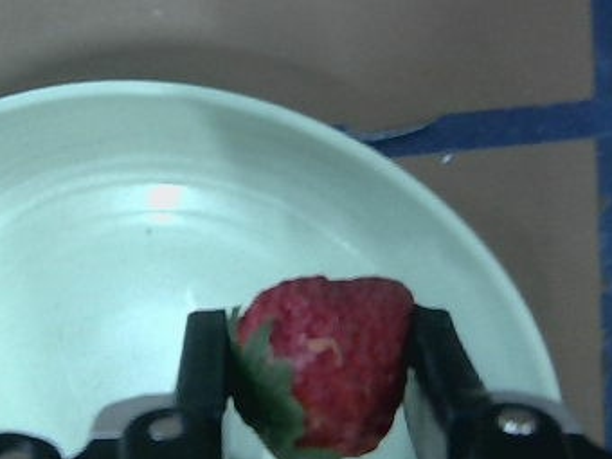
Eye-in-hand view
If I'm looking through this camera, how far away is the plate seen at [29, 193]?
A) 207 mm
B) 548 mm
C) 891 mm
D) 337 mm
A

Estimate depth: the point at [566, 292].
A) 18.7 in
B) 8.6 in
B

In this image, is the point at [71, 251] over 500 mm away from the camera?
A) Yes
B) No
B

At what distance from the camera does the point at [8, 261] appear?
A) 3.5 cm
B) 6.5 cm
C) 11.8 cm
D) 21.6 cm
D

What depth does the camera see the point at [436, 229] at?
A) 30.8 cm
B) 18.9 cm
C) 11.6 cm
B

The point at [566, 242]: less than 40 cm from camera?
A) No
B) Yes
B

